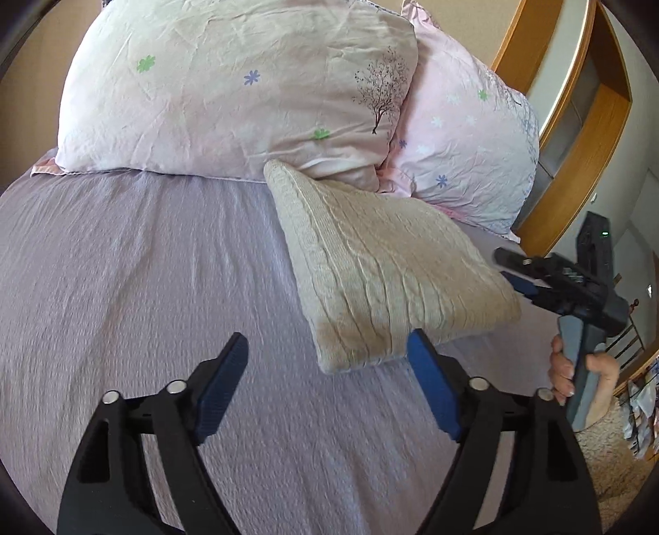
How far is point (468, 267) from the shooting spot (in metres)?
0.239

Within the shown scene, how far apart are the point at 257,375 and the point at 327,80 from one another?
12.78 inches

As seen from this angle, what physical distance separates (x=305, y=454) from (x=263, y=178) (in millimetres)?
304

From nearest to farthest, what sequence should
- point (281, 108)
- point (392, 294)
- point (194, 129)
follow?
point (392, 294) < point (194, 129) < point (281, 108)

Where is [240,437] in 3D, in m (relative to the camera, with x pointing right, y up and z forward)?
(-0.051, -0.099, 0.117)

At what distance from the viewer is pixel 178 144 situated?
22.8 cm

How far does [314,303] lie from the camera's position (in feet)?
0.529

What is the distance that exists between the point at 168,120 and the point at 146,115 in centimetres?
3.0

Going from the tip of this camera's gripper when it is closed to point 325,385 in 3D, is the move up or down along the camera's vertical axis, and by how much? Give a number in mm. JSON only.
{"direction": "down", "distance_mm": 46}

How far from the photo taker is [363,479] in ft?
0.387

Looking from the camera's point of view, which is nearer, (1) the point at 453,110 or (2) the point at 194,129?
(2) the point at 194,129

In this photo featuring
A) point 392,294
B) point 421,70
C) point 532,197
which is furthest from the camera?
point 532,197

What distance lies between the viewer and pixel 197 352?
147 millimetres

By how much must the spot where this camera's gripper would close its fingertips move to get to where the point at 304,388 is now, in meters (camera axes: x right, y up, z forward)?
(-0.015, -0.045, 0.025)

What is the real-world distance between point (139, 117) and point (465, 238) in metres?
0.411

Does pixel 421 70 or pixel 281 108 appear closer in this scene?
pixel 281 108

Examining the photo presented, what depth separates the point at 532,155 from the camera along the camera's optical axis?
1.345 feet

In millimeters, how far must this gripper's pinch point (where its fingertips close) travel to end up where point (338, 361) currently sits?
27

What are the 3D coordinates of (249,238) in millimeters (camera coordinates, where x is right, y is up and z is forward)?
(-76, 28, 237)

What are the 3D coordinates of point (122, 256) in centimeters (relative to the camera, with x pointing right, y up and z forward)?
(-17.8, 1.0, 16.8)

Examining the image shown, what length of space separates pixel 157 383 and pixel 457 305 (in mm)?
220

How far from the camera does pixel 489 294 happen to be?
213mm

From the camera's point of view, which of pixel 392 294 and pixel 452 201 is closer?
pixel 392 294

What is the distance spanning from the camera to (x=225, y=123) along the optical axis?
0.235m

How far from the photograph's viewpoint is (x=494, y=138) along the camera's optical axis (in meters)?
0.358

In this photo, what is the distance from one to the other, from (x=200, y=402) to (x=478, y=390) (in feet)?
0.287

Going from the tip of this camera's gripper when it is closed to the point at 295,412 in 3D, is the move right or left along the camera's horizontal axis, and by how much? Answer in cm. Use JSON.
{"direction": "left", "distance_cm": 2.0}
